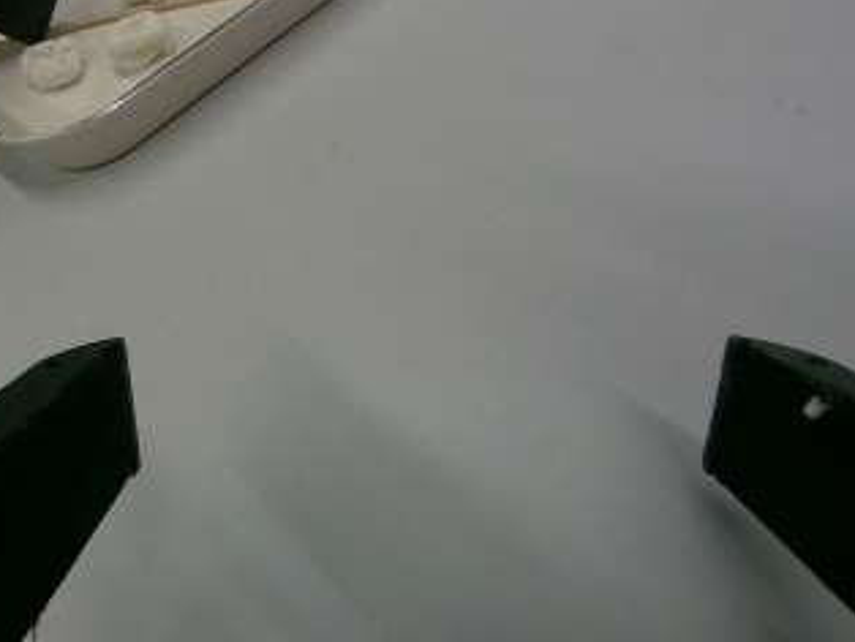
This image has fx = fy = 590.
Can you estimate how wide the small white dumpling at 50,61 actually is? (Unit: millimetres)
about 22 millimetres
